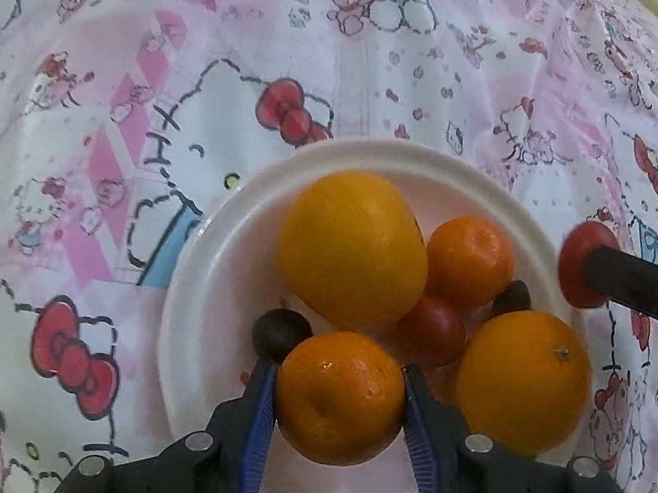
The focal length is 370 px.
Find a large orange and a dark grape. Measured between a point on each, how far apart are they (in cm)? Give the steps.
Large orange: at (523, 380), depth ≈ 12.3 cm
Dark grape: at (279, 331), depth ≈ 14.2 cm
Gap across the image ≈ 9.4 cm
Depth gap = 14.2 - 12.3 = 1.9 cm
Total distance = √(gap across the image² + depth gap²) = √(9.4² + 1.9²) = 9.6 cm
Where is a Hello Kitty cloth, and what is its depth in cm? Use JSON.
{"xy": [166, 47], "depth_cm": 16.4}
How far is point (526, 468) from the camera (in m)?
0.067
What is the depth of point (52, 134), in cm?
13.2
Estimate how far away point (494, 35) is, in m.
0.251
